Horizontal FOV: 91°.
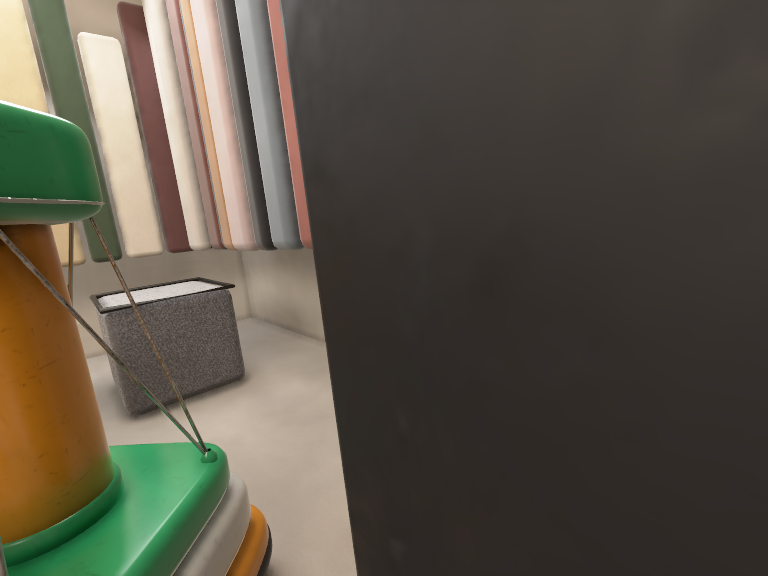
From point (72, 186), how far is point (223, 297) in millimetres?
1215

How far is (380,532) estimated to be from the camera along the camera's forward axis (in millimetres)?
248

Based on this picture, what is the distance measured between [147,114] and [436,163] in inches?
97.72

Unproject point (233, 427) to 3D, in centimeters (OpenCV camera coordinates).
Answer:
(-54.1, 50.2, 135.4)

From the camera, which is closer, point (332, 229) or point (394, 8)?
point (394, 8)

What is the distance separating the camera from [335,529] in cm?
85.9

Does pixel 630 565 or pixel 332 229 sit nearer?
pixel 630 565

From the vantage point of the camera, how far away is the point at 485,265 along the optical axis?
0.145 meters

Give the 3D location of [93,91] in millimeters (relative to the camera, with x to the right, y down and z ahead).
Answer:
(-1472, -996, 1908)

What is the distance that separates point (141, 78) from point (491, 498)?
2606 millimetres

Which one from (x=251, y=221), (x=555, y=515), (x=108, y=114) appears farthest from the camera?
(x=108, y=114)

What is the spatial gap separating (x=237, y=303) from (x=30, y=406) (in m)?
2.576

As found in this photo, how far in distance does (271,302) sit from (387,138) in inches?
104.20

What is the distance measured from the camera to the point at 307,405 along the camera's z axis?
1462mm

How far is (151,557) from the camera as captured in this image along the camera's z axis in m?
0.482

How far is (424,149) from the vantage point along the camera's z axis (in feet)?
0.513

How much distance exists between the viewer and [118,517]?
544mm

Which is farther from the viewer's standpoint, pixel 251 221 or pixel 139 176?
pixel 139 176

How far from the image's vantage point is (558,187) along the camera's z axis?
119 millimetres

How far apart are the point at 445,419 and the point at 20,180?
0.550 meters

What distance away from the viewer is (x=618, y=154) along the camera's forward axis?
0.105 m

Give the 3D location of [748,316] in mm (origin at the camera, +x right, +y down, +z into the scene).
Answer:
(88, 7, 91)

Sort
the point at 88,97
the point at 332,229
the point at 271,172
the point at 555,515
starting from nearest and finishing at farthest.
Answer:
the point at 555,515, the point at 332,229, the point at 271,172, the point at 88,97
